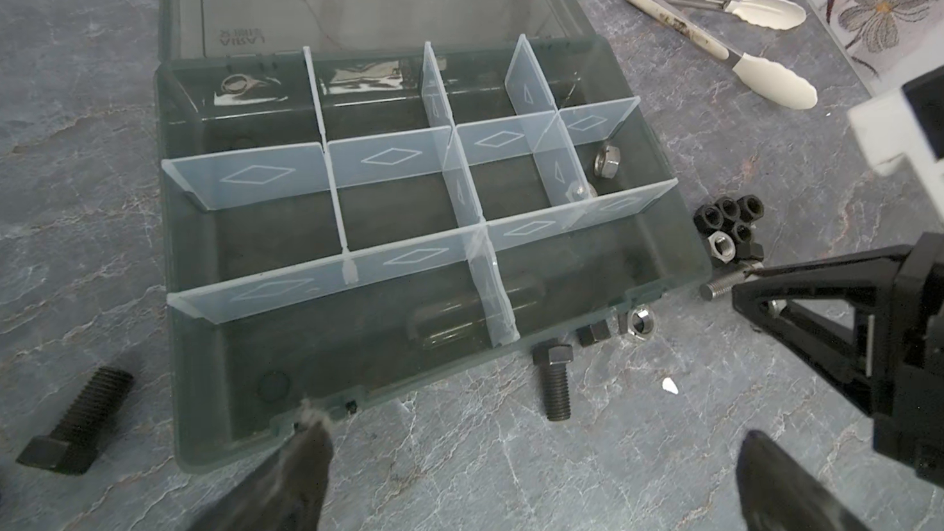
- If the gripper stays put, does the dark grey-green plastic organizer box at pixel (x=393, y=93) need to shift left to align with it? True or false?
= False
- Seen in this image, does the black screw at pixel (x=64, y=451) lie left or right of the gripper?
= left
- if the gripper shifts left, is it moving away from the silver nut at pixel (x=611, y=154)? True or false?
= True
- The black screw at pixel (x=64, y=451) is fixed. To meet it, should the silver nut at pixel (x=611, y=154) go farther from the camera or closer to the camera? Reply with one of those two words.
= closer
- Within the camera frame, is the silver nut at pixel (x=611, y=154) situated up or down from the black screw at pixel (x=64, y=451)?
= up
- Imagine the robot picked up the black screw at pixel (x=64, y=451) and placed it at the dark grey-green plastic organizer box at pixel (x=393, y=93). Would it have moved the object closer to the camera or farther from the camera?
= farther
